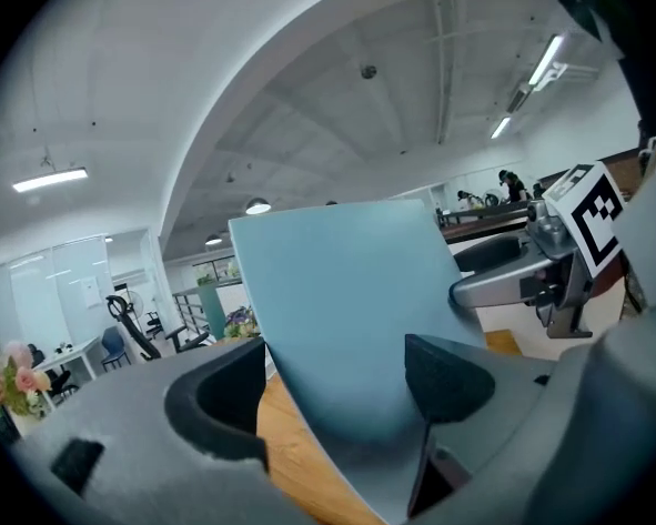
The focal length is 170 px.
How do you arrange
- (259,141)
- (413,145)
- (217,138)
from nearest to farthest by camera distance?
(217,138) → (259,141) → (413,145)

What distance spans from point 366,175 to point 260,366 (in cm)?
629.7

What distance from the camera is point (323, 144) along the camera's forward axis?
3657mm

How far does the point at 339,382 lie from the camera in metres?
0.076

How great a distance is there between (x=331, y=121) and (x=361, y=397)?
415.0 cm

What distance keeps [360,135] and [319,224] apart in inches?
190.23

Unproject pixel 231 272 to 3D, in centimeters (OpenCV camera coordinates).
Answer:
(-368.2, 40.5, 591.4)

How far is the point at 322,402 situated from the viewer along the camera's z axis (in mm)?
70

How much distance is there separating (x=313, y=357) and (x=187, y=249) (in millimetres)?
6759

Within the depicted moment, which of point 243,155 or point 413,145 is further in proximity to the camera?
point 413,145

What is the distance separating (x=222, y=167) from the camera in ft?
10.326

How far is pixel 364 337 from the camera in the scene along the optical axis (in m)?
0.090

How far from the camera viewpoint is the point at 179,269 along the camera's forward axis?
477.0cm

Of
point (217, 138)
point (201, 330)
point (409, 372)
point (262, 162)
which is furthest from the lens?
point (262, 162)

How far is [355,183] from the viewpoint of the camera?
18.381ft

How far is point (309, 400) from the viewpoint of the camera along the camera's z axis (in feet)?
0.227

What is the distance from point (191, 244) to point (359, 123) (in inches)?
248.24

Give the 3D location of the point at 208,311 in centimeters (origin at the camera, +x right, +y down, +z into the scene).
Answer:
(-110.7, 46.0, 134.2)

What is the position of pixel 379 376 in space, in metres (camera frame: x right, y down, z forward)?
(0.028, 0.065, 0.082)

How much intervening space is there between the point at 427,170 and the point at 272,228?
243.59 inches

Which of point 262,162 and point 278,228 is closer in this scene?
point 278,228

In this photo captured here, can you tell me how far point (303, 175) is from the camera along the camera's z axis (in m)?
4.984

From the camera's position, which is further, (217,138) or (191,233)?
(191,233)
